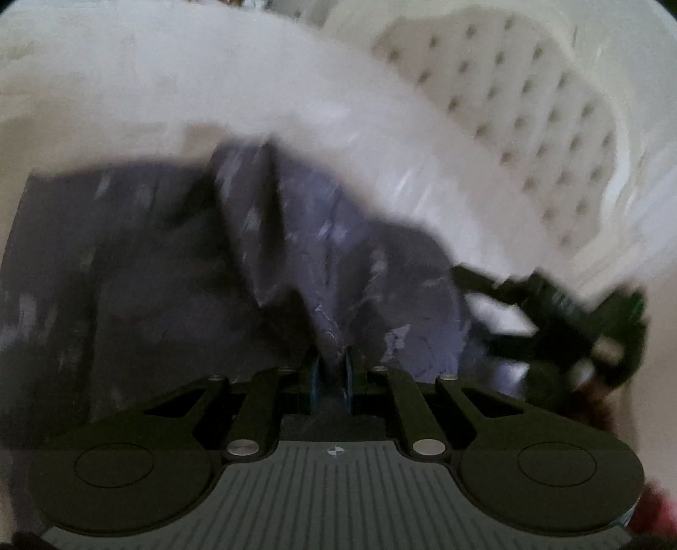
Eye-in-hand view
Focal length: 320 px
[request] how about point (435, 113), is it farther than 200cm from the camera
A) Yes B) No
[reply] B) No
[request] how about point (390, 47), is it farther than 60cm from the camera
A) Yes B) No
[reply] A) Yes
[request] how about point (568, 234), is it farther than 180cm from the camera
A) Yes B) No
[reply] B) No
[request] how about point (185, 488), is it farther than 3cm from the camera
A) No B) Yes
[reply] B) Yes
